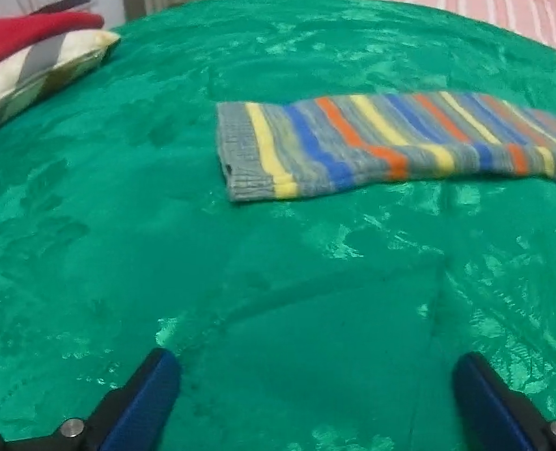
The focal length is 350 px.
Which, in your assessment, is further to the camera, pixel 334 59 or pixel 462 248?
pixel 334 59

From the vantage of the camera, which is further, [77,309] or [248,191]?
[248,191]

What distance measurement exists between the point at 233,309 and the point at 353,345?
4.7 centimetres

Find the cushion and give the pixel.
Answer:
(4, 87)

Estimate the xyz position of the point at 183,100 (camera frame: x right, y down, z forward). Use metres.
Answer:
(-0.081, -0.105, 0.275)

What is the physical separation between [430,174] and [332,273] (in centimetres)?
9.4

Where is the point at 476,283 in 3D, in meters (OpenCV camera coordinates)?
(0.085, 0.024, 0.133)

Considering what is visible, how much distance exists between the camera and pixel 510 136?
0.722 feet

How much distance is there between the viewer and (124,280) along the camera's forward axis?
14.1 centimetres

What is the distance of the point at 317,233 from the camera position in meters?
0.158

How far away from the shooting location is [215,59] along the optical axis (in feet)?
1.167

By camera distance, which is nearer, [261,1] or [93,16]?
[93,16]

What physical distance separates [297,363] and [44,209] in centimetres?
17.5

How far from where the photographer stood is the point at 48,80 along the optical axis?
1.106 feet

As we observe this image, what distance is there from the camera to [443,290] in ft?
0.432

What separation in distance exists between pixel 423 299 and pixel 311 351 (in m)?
0.051

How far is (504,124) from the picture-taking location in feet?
0.788

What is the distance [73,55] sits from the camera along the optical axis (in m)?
0.358
